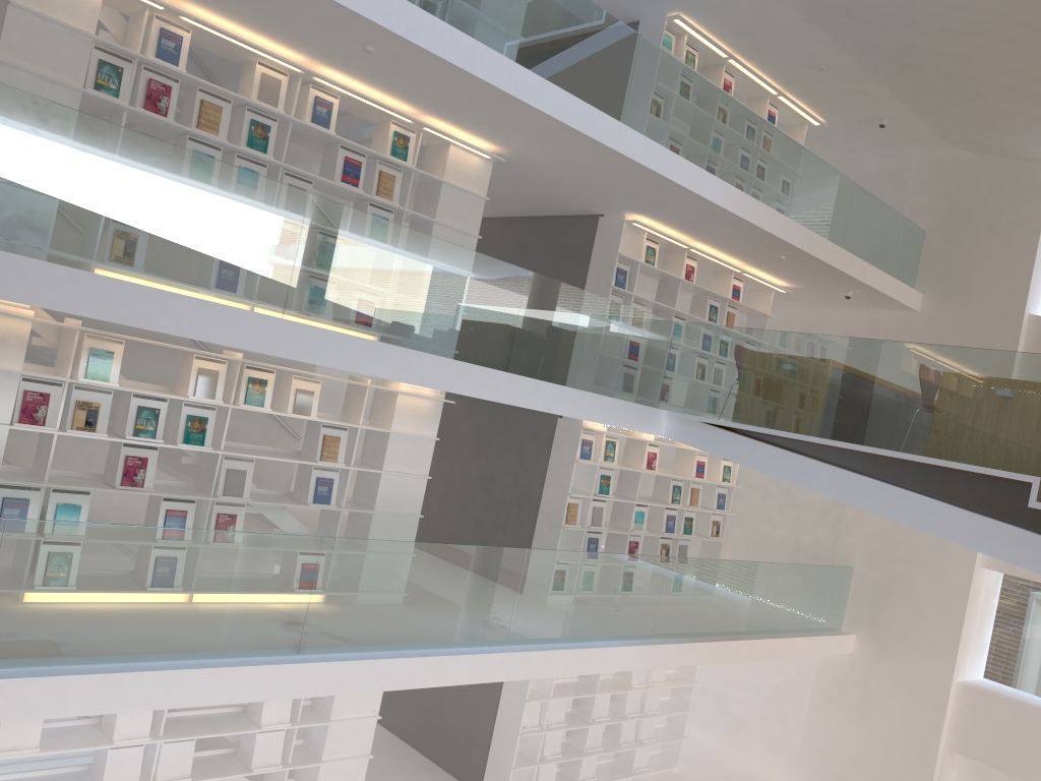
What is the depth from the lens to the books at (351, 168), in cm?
673.0
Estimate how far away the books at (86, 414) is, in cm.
569.2
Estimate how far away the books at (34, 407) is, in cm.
547.7
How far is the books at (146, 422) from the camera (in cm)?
594.4
